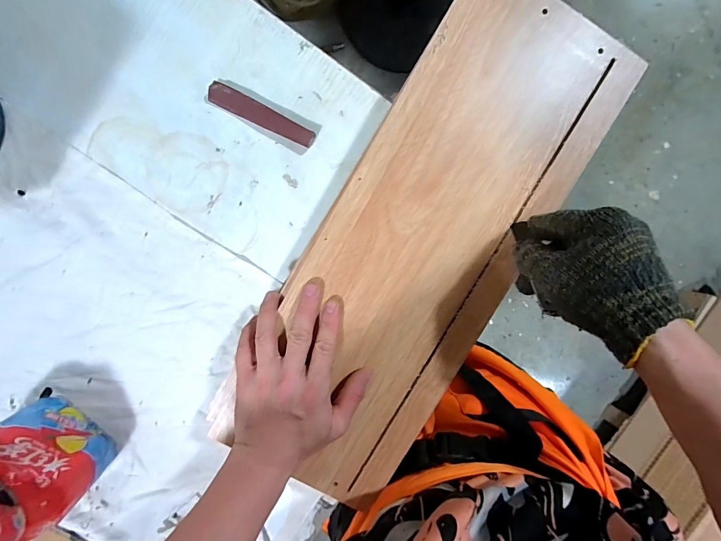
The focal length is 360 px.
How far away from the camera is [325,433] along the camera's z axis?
1.059 ft

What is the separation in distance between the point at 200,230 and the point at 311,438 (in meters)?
0.240

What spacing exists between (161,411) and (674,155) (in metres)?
1.664

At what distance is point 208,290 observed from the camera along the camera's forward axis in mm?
395

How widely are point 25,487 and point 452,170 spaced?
18.61 inches

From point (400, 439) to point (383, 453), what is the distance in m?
0.022

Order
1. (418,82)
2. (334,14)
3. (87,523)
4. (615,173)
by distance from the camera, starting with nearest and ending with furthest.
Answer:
(418,82) < (87,523) < (334,14) < (615,173)

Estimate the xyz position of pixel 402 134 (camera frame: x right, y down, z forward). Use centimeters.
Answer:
(3.8, -12.5, 32.6)

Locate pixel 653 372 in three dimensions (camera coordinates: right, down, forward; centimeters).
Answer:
(18.4, 6.4, 22.5)

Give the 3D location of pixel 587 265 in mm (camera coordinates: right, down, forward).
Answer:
(154, -3, 243)

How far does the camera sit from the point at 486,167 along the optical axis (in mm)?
334

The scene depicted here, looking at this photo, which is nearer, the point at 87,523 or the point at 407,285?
the point at 407,285

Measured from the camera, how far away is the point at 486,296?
349 millimetres

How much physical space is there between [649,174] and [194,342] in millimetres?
1531

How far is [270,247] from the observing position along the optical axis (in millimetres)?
394

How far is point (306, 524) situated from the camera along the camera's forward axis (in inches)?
17.14

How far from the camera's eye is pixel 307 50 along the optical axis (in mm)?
366

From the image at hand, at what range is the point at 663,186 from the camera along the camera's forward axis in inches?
49.61

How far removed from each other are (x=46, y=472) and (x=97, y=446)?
54mm

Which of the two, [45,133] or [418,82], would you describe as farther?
[45,133]

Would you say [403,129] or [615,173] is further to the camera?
[615,173]

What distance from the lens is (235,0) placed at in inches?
13.96

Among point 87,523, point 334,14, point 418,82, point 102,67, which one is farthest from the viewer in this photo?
point 334,14
